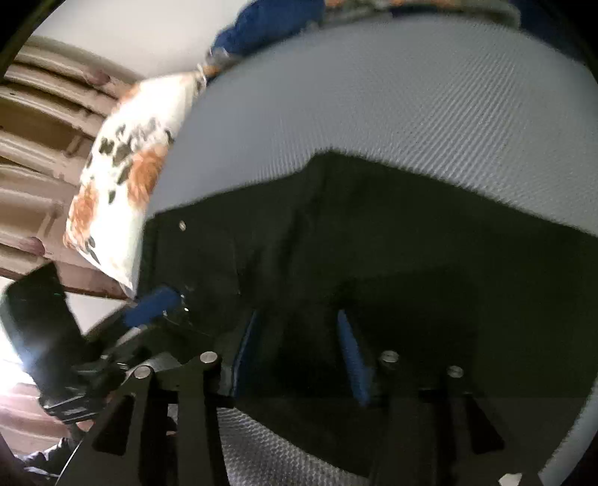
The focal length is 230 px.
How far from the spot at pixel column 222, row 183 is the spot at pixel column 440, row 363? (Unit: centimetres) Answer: 28.9 cm
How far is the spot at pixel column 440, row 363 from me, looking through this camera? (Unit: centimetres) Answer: 10.6 cm
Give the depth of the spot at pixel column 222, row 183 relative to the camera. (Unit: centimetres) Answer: 27.2 cm
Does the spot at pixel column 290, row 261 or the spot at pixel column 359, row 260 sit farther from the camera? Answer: The spot at pixel column 290, row 261
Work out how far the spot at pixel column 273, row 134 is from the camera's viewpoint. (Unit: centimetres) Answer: 23.9 cm
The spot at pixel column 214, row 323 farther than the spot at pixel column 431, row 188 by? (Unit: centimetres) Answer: 9.0 cm
